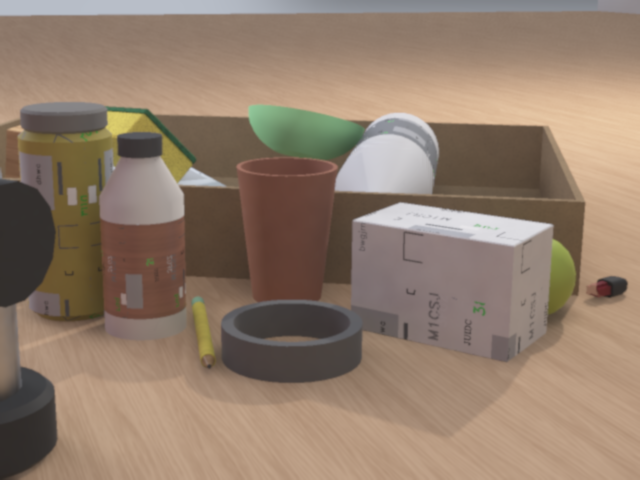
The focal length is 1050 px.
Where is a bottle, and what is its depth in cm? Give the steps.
Position in the image: (143, 243)
Edges: (139, 132), (145, 339)
Size in the image = sqrt((145 - 139)^2 + (339 - 132)^2) = 207 px
Actual size: about 14.0 cm
Depth = focal length * actual size / size in the image = 1050 * 14.0 / 207 = 71.0 cm
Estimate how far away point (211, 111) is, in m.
1.821
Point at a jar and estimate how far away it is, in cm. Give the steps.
Position in the image: (73, 192)
Edges: (65, 102), (65, 321)
Size in the image = 321 - 102 = 219 px
Actual size: about 15.4 cm
Depth = focal length * actual size / size in the image = 1050 * 15.4 / 219 = 73.8 cm
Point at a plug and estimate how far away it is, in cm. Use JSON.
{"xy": [608, 287], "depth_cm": 80.8}
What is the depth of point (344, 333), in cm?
65.9
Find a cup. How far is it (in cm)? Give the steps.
Position in the image: (287, 225)
Edges: (245, 229), (329, 228)
Size in the image = sqrt((329 - 245)^2 + (229 - 228)^2) = 84 px
Actual size: about 6.2 cm
Depth = focal length * actual size / size in the image = 1050 * 6.2 / 84 = 77.5 cm
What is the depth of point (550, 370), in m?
0.666
